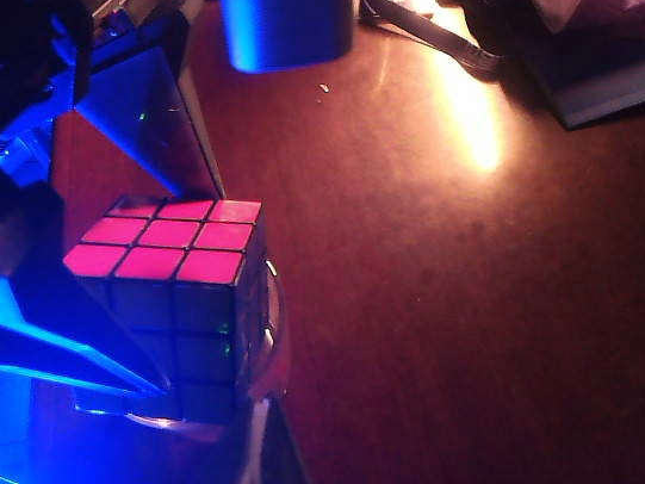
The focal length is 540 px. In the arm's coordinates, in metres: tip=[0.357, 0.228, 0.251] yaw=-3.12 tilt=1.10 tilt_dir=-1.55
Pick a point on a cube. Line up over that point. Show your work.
Cube: at (180, 280)
Spot straight below the gripper: below the picture
Gap right in the picture ≈ -0.032 m
Gap up in the picture ≈ 0.045 m
Picture right, in the arm's axes = (cos(yaw), sin(yaw)) = (cos(-3.12), sin(-3.12)) = (-1.000, -0.022)
Picture up, in the arm's axes = (-sin(yaw), cos(yaw)) = (0.022, -1.000)
Move = gap right × picture right + gap up × picture up = -0.032 × (-1.000, -0.022) + 0.045 × (0.022, -1.000) = (0.033, -0.044) m
New position = tip + move = (0.357, 0.228) + (0.033, -0.044) = (0.390, 0.184) m
Distance to move = √(0.033² + (-0.044)²) = 0.055 m
Already lined up (within 0.02 m)? 0.055 ≥ 0.02, so no
